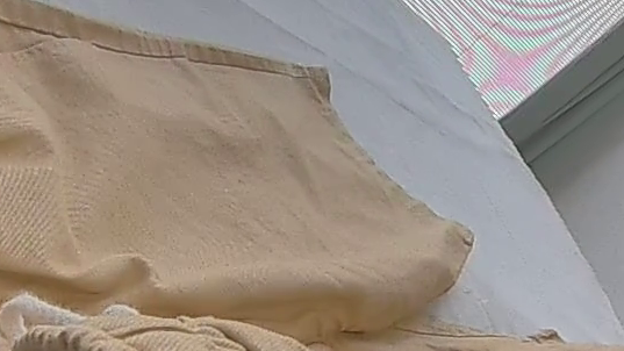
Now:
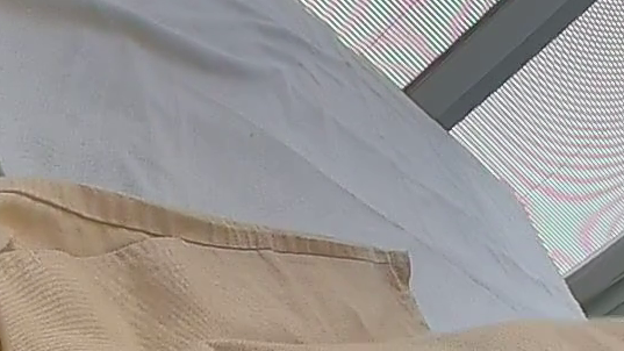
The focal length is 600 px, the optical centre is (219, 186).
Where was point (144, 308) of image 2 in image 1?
[56, 97]
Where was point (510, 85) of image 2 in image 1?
out of view
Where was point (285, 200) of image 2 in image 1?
[198, 19]
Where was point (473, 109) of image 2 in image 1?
out of view
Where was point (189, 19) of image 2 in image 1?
out of view
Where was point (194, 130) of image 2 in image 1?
out of view
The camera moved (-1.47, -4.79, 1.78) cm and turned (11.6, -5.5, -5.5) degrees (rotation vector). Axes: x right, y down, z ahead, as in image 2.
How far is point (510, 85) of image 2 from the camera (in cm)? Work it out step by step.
Match in image 1: out of view, so can't triangulate
Depth by eye: about 144.1 cm
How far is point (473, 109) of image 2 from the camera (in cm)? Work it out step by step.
Match in image 1: out of view, so can't triangulate
Depth by eye: about 146.6 cm
